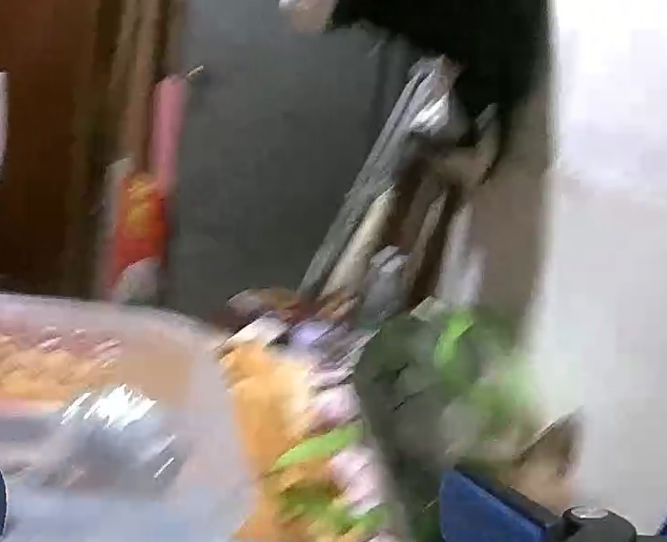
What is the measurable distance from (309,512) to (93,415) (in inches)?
23.15

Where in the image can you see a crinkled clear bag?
[114,428]

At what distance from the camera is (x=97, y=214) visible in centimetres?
241.7

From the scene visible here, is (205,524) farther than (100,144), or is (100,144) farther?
(100,144)

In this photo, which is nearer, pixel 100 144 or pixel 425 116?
pixel 425 116

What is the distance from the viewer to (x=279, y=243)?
105.97 inches

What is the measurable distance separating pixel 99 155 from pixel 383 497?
194.1 centimetres

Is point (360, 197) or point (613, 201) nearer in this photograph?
point (613, 201)

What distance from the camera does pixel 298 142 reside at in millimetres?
2625

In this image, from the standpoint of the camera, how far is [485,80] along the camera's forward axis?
1.202 meters

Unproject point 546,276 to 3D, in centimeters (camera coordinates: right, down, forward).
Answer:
(36.4, 0.6, 113.1)

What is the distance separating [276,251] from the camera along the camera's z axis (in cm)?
269.6

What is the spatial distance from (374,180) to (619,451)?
1.179m

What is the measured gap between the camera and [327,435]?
872 mm

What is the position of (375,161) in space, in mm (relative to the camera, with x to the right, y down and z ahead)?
(122, -307, 1923)

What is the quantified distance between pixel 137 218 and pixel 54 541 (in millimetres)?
2366

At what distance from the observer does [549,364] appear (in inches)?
42.38

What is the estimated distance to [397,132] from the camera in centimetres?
183.8
